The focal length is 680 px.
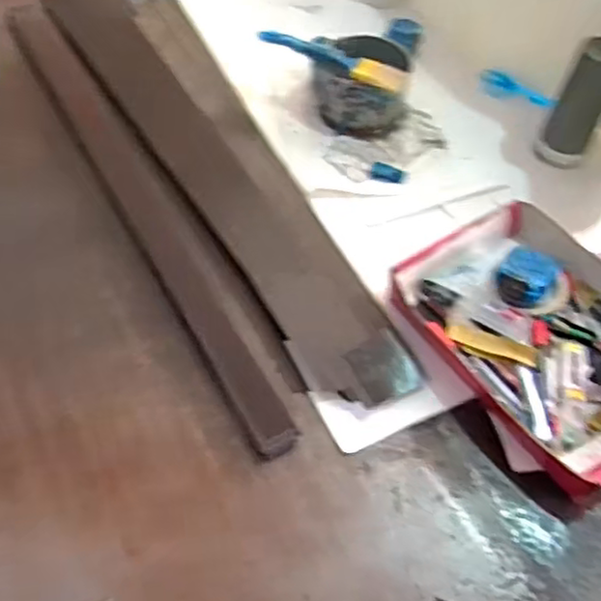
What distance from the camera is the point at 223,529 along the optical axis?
645mm

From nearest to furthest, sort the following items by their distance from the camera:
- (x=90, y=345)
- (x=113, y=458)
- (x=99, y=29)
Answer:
(x=113, y=458) → (x=90, y=345) → (x=99, y=29)

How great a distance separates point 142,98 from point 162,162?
0.145 metres

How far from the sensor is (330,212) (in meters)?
0.888

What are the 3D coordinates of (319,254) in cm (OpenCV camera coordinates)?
(2.3, -5.8, 84.8)

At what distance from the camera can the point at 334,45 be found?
1011 mm

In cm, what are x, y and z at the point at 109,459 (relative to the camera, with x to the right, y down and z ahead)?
(-19.2, 15.9, 69.3)

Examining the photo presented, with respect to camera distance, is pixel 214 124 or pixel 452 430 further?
pixel 214 124

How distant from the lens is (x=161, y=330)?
77.6cm

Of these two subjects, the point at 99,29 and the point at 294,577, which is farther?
the point at 99,29

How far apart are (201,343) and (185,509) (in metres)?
0.179

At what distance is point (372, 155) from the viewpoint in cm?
95.7

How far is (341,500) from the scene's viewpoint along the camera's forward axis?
0.684m

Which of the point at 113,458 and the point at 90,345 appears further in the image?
the point at 90,345

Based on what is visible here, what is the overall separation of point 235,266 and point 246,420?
0.699 ft

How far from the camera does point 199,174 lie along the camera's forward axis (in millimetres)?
923

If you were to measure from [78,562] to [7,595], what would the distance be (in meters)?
0.062

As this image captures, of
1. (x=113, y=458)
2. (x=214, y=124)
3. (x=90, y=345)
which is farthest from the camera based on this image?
(x=214, y=124)

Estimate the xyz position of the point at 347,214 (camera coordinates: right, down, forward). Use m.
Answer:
(0.061, -0.114, 0.887)

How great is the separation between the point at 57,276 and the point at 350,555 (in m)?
0.475

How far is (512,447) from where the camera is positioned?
719 millimetres

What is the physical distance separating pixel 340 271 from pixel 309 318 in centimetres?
7.7

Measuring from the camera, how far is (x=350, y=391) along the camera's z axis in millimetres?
737
